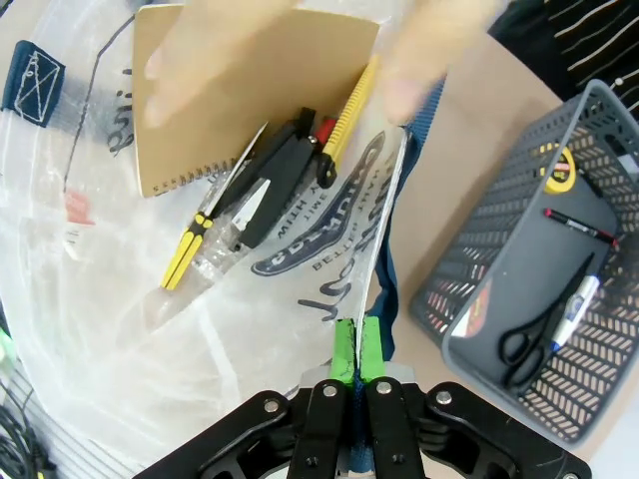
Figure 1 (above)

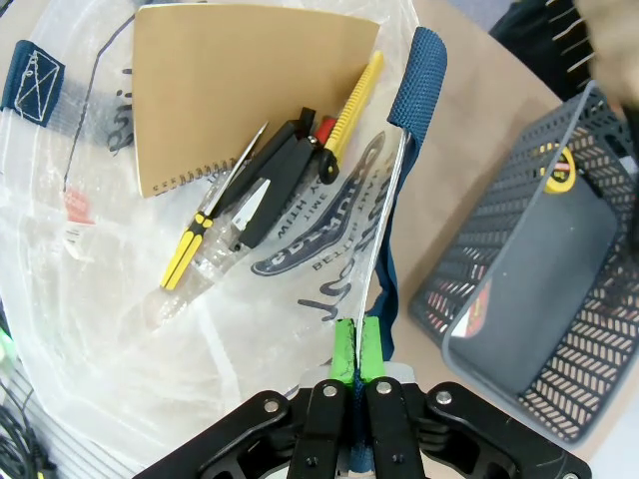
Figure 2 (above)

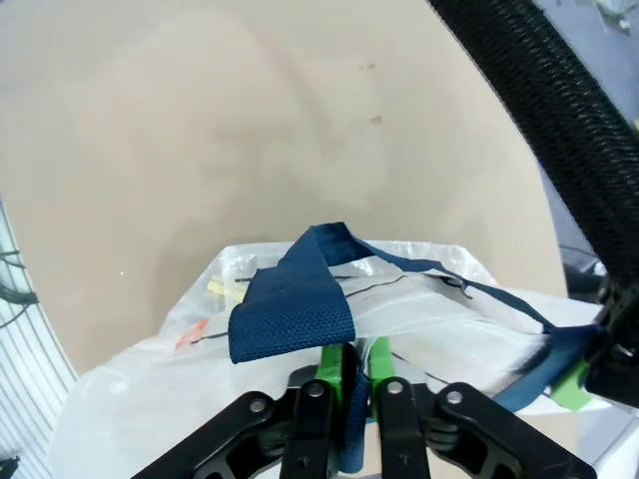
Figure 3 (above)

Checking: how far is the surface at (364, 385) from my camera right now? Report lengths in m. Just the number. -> 0.108
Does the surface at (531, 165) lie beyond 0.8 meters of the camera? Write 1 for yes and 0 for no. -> 0
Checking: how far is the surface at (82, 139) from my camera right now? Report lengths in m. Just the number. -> 0.301
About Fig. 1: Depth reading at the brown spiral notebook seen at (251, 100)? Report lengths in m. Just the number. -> 0.270
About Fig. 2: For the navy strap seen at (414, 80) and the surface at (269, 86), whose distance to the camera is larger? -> surface at (269, 86)
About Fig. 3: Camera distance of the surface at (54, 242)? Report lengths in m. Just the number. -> 0.303
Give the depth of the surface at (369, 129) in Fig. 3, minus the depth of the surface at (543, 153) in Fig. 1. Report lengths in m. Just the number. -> 0.068
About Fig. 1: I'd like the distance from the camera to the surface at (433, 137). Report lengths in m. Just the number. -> 0.369
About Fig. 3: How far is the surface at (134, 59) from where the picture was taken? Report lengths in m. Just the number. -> 0.304
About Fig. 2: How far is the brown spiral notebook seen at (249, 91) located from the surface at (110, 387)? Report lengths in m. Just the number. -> 0.354
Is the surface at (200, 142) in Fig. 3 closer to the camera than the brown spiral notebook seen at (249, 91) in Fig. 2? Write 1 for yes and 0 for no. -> 0
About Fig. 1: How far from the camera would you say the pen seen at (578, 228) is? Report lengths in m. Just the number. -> 0.376
